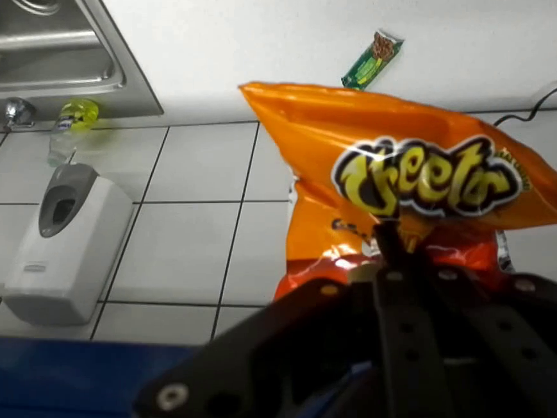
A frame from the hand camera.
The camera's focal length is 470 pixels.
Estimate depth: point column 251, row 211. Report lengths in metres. 0.85
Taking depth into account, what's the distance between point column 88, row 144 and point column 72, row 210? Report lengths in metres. 0.29
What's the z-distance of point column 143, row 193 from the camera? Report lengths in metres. 0.93
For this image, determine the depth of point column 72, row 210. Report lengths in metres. 0.80
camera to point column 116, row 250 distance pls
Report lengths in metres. 0.86
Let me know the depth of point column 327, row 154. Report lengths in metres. 0.15
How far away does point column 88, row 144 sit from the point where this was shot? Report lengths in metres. 1.05
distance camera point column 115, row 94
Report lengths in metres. 0.97
